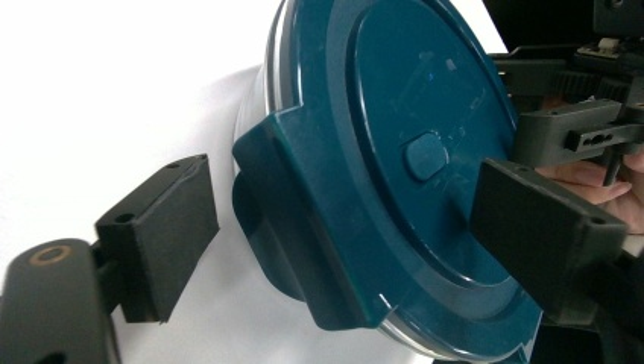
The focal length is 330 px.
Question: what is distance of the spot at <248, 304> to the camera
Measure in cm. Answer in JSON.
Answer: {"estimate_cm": 12.5}

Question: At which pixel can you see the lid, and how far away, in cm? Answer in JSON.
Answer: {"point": [424, 152], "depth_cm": 9.6}

